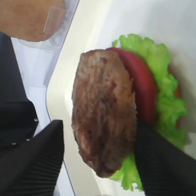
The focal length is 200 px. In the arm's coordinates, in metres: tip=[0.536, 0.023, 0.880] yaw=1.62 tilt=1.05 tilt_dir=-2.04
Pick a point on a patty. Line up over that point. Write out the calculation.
Patty: pixel (103, 133)
Going straight down, the gripper lands at: (106, 130)
Gap right in the image ≈ -0.003 m
Gap up in the image ≈ -0.002 m
Image right, in the arm's axes = (cos(yaw), sin(yaw)) = (cos(1.62), sin(1.62)) = (-0.049, 0.999)
Image up, in the arm's axes = (-sin(yaw), cos(yaw)) = (-0.999, -0.049)
Move = gap right · image right + gap up · image up = -0.003 · (-0.049, 0.999) + (-0.002) · (-0.999, -0.049) = (0.002, -0.003) m
New position = tip + move = (0.536, 0.023) + (0.002, -0.003) = (0.538, 0.020) m
Distance to move = √(0.002² + (-0.003)²) = 0.004 m
Lined up to begin with (within 0.02 m)? 0.004 < 0.02, so yes
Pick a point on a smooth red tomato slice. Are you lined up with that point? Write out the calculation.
Smooth red tomato slice: pixel (143, 89)
Going straight down, the gripper lands at: (106, 130)
Gap right in the image ≈ 0.009 m
Gap up in the image ≈ 0.027 m
Image right, in the arm's axes = (cos(yaw), sin(yaw)) = (cos(1.62), sin(1.62)) = (-0.049, 0.999)
Image up, in the arm's axes = (-sin(yaw), cos(yaw)) = (-0.999, -0.049)
Move = gap right · image right + gap up · image up = 0.009 · (-0.049, 0.999) + 0.027 · (-0.999, -0.049) = (-0.027, 0.008) m
New position = tip + move = (0.536, 0.023) + (-0.027, 0.008) = (0.509, 0.031) m
Distance to move = √((-0.027)² + 0.008²) = 0.028 m
Lined up (within 0.02 m)? 0.028 ≥ 0.02, so no
